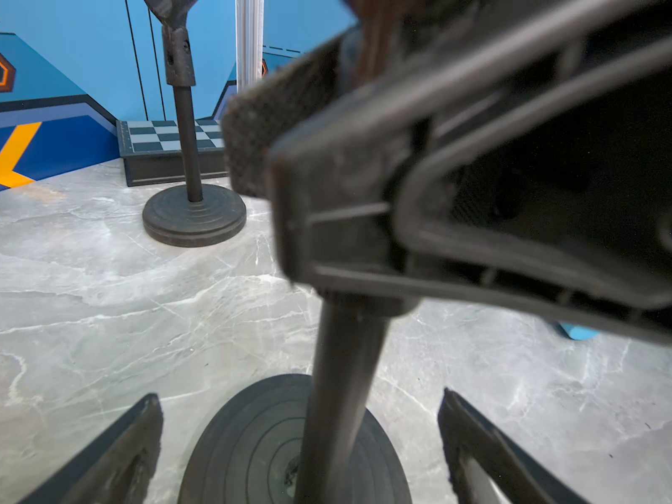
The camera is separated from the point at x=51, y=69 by 32.0 cm.
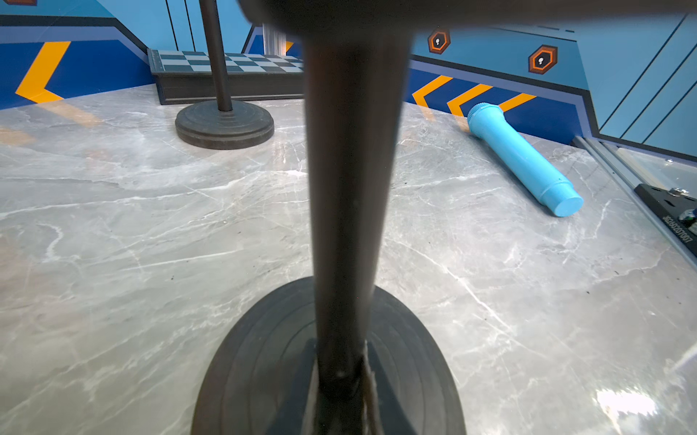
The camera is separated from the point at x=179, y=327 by 12.9 cm.
